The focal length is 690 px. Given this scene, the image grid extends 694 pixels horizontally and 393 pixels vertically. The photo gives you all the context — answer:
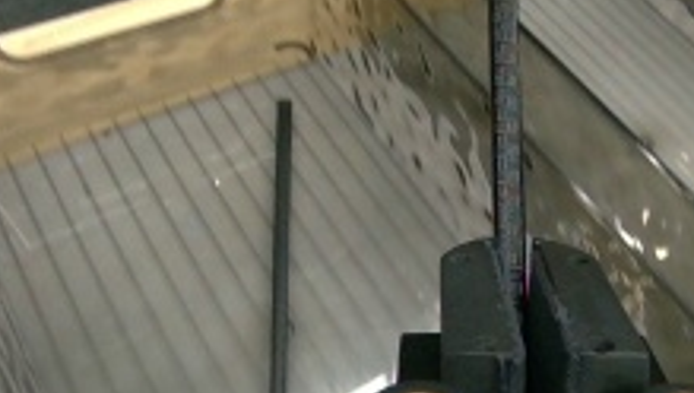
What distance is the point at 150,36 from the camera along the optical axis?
287 mm

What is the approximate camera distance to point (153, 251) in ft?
0.85

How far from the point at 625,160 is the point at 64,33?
20.4 cm

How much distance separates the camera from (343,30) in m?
0.28

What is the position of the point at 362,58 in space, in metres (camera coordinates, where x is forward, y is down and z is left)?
(0.277, -0.054, -0.007)

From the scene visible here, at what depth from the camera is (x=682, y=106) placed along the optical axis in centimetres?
31.2

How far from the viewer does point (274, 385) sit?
229 millimetres

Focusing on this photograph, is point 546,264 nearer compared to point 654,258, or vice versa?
point 546,264

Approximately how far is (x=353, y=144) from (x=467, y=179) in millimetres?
65

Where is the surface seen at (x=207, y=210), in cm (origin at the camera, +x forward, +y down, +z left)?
(27.0, 0.6, 5.1)

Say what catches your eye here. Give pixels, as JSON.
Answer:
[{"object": "thin black chopstick", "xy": [505, 64]}]

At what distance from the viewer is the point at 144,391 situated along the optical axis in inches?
9.06

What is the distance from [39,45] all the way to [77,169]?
45 mm

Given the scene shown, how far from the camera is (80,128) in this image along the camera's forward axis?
0.29 meters

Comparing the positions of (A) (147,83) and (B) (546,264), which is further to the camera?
(A) (147,83)

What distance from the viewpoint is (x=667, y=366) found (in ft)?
0.58

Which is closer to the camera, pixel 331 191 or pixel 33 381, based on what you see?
pixel 33 381

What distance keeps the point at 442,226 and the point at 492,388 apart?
0.630 feet
